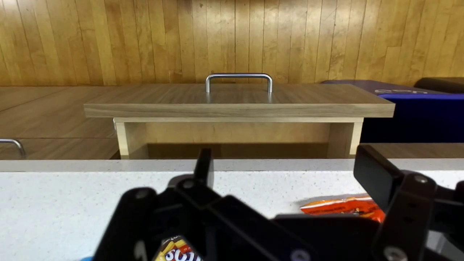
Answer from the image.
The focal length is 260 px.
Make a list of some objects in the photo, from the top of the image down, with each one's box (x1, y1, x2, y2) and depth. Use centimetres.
blue object: [323, 80, 464, 143]; 70.6 cm
wooden drawer: [0, 138, 118, 160]; 49.5 cm
wooden drawer: [361, 143, 464, 158]; 46.7 cm
orange snack bag: [300, 196, 385, 223]; 33.8 cm

